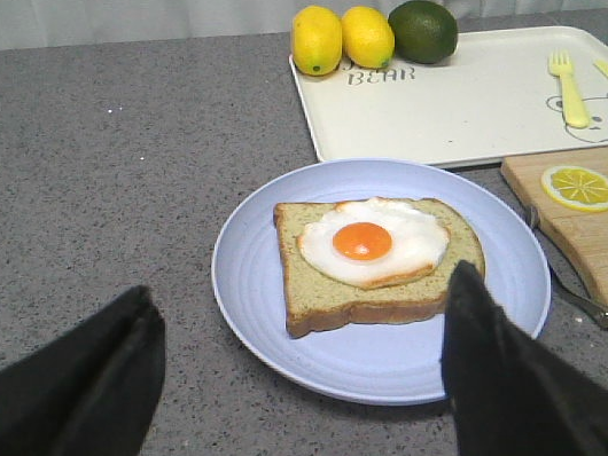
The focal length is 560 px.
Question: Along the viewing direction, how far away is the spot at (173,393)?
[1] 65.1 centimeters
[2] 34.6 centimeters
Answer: [2]

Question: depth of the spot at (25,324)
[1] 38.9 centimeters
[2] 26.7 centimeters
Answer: [1]

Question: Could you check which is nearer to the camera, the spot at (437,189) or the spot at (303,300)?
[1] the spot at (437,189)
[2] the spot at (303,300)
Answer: [2]

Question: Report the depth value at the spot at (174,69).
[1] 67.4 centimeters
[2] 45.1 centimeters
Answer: [1]

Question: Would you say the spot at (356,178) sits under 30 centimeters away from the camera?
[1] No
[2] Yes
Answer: [1]

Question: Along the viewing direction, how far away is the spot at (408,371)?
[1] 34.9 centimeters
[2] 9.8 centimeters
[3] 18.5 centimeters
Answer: [1]

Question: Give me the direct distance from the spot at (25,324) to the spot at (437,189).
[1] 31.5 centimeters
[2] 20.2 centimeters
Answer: [1]

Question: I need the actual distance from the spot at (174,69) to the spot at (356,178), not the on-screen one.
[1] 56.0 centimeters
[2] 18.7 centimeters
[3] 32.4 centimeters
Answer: [3]

